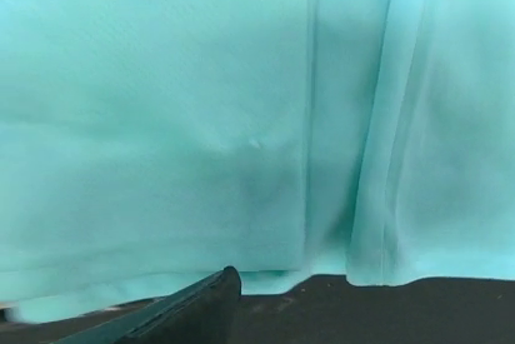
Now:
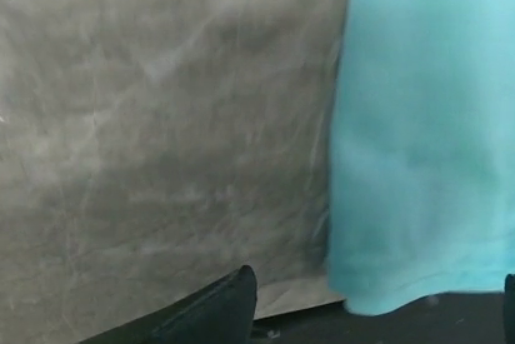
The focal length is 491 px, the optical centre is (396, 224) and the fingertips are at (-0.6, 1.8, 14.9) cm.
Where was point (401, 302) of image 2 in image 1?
[90, 306]
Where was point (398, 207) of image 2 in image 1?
[59, 190]
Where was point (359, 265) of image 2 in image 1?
[16, 262]
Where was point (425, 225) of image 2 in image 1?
[111, 212]
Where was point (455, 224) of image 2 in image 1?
[156, 213]
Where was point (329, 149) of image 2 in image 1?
out of view
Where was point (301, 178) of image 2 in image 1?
out of view
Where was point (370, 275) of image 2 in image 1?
[30, 274]
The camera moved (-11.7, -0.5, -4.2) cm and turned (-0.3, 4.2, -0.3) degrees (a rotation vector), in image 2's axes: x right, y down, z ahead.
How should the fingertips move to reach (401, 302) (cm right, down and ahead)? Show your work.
In image 1: (90, 306)
Lens distortion: small
Without the rotation = (90, 306) rotated by (0.3, -4.2, 0.3) degrees = (37, 306)
Disparity in x = 37 − 401 = -364 px
Pixels from centre = 37 − 396 = -359 px
Depth = (focal length × move right − pixels from centre × move ahead) / disparity = (491 × (-11.7) − (-359) × (-4.2)) / (-364) = (-5744.7 − 1507.8) / (-364) = -7252.5 / (-364) = 19.9 cm
Right of the camera = (x − centre x) × depth / focal length = (401 − 396) × 19.9 / 491 = 0.2 cm
Down from the camera = (y − centre y) × depth / focal length = (302 − 224) × 19.9 / 491 = 3.2 cm
From the fingertips = (right, down, depth) − fingertips = (0.2, 3.2, 19.9) − (-0.6, 1.8, 14.9) = (0.8, 1.4, 5.0) cm
If I closed now, would that point be between the fingertips? no
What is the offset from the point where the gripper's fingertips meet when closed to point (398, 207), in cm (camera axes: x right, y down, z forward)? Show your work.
In image 1: (59, 190)
Lens distortion: small
Without the rotation = (59, 190) rotated by (0.3, -4.2, 0.3) degrees = (3, 183)
Disparity in x = 3 − 398 = -395 px
Pixels from centre = 3 − 396 = -393 px
Depth = (focal length × move right − pixels from centre × move ahead) / disparity = (491 × (-11.7) − (-393) × (-4.2)) / (-395) = (-5744.7 − 1650.6) / (-395) = -7395.3 / (-395) = 18.7 cm
Right of the camera = (x − centre x) × depth / focal length = (398 − 396) × 18.7 / 491 = 0.1 cm
Down from the camera = (y − centre y) × depth / focal length = (207 − 224) × 18.7 / 491 = -0.6 cm
From the fingertips = (right, down, depth) − fingertips = (0.1, -0.6, 18.7) − (-0.6, 1.8, 14.9) = (0.7, -2.4, 3.8) cm
If I closed now, would that point be between the fingertips? no
